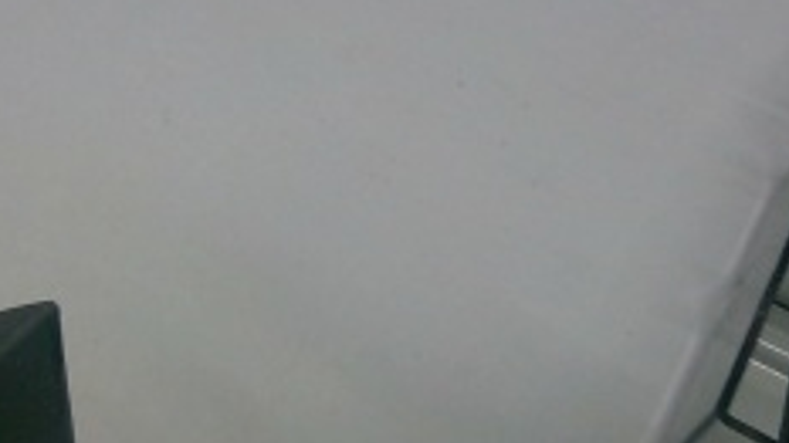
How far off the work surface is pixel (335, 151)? 0.0 centimetres
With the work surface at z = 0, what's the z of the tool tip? 6.3 centimetres
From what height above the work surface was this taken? 15.9 centimetres
